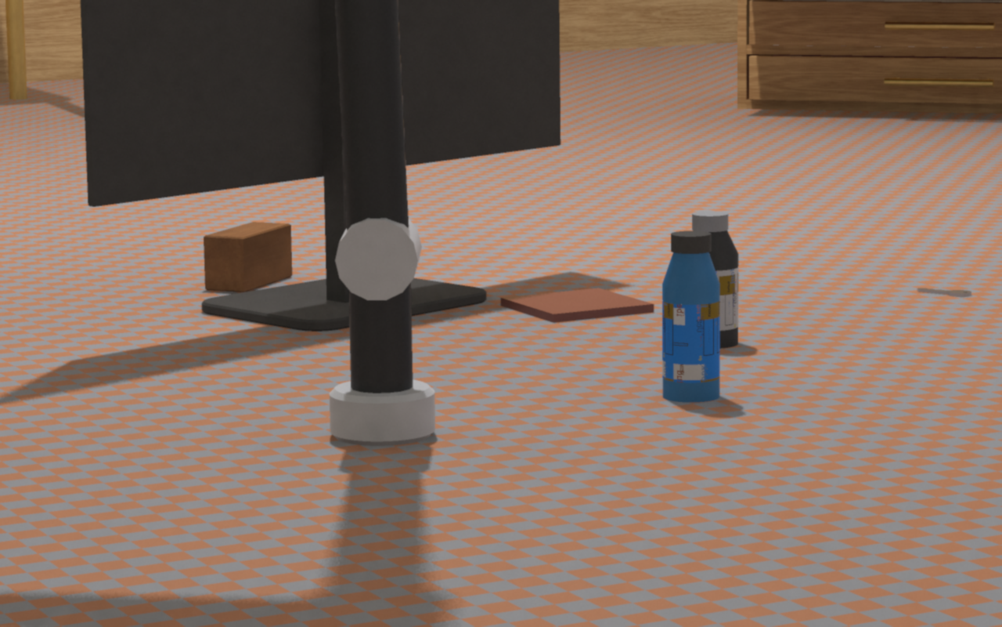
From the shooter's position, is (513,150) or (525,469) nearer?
(525,469)

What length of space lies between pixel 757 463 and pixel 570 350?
43.5 centimetres

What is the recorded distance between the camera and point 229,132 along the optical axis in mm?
2433

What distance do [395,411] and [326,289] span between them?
0.56 metres

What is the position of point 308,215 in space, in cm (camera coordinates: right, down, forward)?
(-21.4, -10.9, 315.1)

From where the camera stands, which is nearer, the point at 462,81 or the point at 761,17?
the point at 462,81

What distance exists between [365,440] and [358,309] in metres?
0.09

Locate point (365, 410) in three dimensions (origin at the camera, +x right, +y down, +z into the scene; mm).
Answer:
(-94, 67, 1980)

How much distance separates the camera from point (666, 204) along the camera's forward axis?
3.20m

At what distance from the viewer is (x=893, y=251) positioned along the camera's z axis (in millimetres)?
2832

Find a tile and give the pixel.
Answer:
[576,305]

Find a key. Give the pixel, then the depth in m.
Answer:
(949,293), 2.570 m

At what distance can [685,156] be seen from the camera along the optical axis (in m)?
3.65

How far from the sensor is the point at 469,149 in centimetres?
264.3

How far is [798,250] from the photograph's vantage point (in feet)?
9.35

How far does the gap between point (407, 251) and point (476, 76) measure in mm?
697

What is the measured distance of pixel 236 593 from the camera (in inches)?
63.45

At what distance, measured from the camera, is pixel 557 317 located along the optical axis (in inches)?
96.94
